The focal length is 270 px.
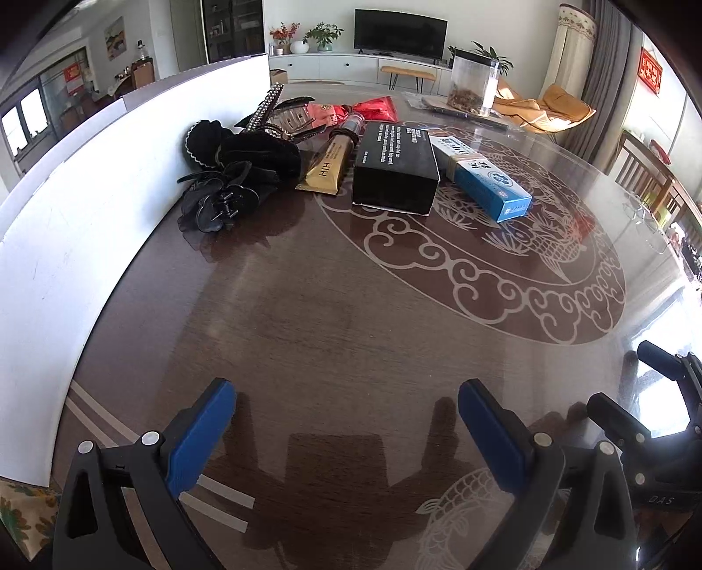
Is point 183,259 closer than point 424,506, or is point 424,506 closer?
point 424,506

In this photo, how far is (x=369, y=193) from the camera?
174mm

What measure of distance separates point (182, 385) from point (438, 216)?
0.199 metres

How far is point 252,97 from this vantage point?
24.7 centimetres

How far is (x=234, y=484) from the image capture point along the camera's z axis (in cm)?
9.2

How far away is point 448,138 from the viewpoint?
22.1cm

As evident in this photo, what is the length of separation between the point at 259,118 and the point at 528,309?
254mm

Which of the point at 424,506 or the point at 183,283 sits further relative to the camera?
the point at 183,283

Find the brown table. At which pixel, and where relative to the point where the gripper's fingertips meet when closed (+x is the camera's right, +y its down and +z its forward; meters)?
[306,307], offset (-0.019, -0.033, 0.011)

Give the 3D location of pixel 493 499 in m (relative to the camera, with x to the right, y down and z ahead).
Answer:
(0.071, 0.093, 0.088)

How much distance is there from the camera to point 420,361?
0.415 ft

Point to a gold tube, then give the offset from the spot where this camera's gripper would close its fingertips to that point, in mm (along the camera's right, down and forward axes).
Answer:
[328, 164], offset (-12, -150, 72)

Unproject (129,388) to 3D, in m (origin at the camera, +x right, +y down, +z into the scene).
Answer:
(-0.120, 0.048, 0.110)

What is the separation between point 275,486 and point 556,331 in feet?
0.602

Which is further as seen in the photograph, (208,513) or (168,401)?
(168,401)

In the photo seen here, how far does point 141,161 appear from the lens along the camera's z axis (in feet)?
0.445

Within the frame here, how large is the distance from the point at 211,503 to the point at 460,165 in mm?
281

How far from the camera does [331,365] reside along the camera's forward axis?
0.125 m

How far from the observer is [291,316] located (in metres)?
0.139

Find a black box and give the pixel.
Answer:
[395,168]

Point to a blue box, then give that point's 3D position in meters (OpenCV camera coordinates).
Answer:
(486,177), at (0.118, -0.103, 0.182)
